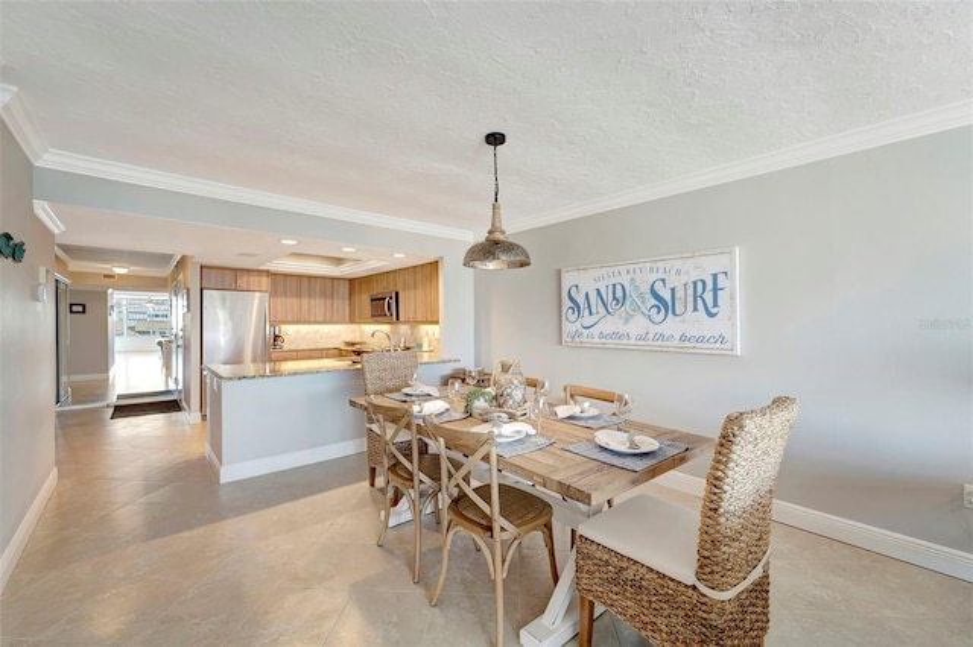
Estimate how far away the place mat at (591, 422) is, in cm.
240.2
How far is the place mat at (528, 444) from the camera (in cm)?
194.6
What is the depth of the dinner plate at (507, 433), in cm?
207.0
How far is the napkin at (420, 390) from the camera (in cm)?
309.7
